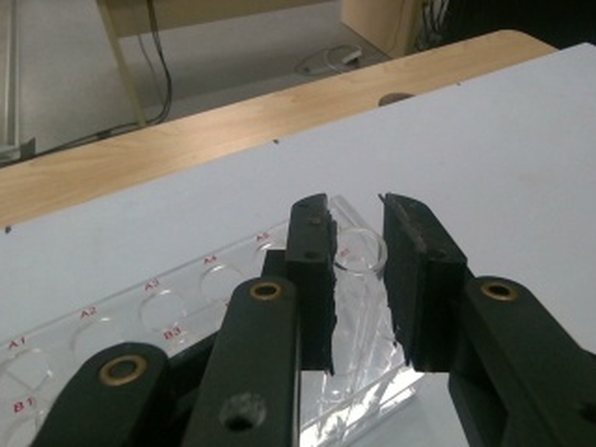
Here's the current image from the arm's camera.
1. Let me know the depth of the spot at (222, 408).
5.1 centimetres
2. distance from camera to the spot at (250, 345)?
6.1 centimetres
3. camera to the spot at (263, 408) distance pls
5.0 centimetres
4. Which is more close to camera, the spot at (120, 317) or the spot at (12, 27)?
The spot at (120, 317)
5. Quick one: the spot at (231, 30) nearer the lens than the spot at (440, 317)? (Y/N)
N
